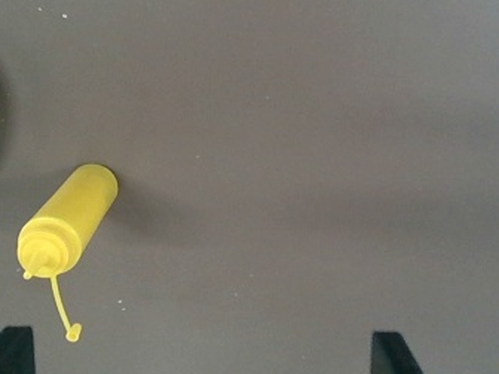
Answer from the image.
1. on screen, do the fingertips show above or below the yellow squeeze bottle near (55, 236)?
In the 2D image, the fingertips are below the yellow squeeze bottle near (55, 236).
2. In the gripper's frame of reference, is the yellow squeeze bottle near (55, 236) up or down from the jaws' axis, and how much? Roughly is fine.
Move the gripper 4 centimetres down.
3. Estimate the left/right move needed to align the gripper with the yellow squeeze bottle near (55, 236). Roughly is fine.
It comes to 12 centimetres to the left.
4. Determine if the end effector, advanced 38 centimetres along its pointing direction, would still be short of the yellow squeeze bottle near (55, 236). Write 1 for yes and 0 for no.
0
